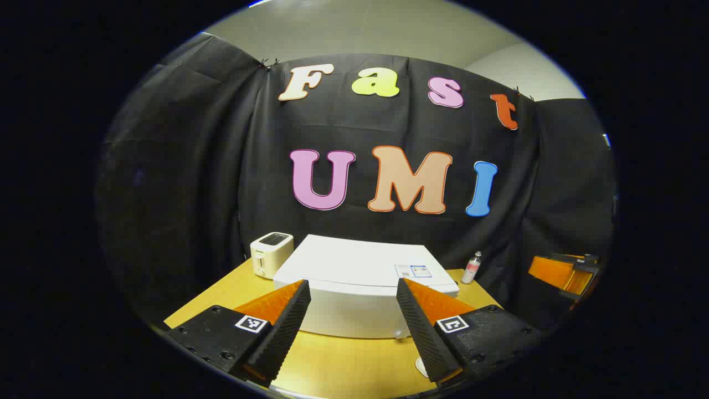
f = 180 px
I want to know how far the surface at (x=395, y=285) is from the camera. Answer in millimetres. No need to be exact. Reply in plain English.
Looks like 307 mm.
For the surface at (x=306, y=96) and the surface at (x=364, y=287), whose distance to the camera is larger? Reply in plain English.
The surface at (x=306, y=96), it's more distant.
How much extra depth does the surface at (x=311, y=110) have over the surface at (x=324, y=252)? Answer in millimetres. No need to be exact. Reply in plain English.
Estimated 327 mm.
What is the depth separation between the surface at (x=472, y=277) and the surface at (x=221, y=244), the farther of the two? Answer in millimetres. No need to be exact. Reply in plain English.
My estimate is 168 mm.
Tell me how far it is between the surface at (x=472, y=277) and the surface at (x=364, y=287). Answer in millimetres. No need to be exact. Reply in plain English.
I get 579 mm.
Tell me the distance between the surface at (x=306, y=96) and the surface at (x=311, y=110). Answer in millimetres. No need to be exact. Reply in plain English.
I'd say 123 mm.
